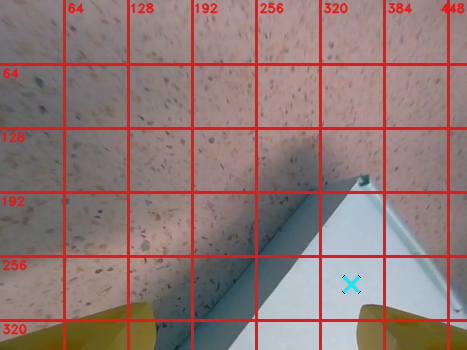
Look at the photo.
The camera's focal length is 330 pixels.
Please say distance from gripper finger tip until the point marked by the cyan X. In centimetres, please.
~7.4 cm.
